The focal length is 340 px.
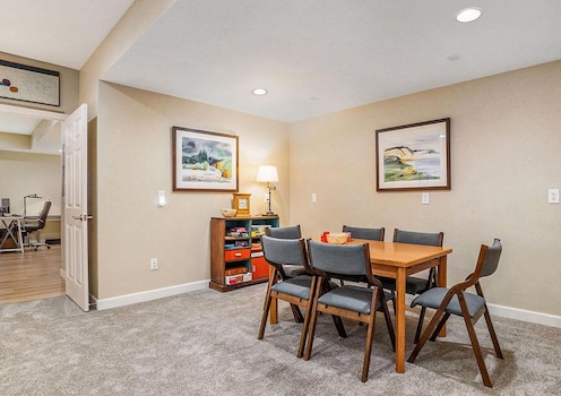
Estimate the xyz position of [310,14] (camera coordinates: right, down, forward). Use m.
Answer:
(0.20, -1.18, 2.22)

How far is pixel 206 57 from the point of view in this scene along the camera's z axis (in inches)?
116

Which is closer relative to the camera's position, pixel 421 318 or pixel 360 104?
pixel 421 318

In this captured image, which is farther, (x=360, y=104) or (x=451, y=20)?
(x=360, y=104)

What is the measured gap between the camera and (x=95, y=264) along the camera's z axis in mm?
3589

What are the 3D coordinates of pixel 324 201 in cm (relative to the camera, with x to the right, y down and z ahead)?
(61, 6, 459)

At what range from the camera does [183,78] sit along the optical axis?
11.4 feet

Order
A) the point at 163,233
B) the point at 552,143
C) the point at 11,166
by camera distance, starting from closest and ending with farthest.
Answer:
1. the point at 552,143
2. the point at 163,233
3. the point at 11,166

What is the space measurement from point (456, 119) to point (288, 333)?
2623 mm

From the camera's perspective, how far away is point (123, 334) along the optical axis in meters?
2.79

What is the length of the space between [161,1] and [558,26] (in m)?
2.71

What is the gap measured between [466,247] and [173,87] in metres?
3.47

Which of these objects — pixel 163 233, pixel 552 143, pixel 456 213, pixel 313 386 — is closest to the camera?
pixel 313 386

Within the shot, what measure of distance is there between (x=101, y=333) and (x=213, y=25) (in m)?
2.53

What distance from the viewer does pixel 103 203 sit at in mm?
3562

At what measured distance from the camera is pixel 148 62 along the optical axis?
311 cm

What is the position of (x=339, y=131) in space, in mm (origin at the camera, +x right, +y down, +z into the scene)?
(793, -863, 4416)

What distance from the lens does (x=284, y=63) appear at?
302 centimetres

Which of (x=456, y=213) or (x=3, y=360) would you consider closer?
(x=3, y=360)

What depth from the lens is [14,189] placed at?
877cm

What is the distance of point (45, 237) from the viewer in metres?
9.12

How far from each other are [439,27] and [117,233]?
3.46 m

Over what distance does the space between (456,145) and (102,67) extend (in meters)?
3.56
